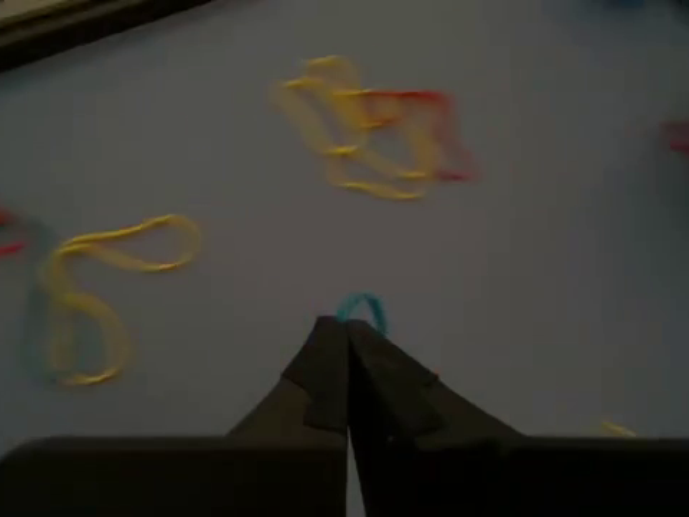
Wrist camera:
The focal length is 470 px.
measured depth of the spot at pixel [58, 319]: 22.9 centimeters
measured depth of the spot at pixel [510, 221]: 36.0 centimeters
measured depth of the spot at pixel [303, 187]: 31.0 centimeters
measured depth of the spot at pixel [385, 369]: 7.9 centimeters
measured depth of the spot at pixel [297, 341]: 26.9 centimeters
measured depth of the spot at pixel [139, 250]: 25.7 centimeters
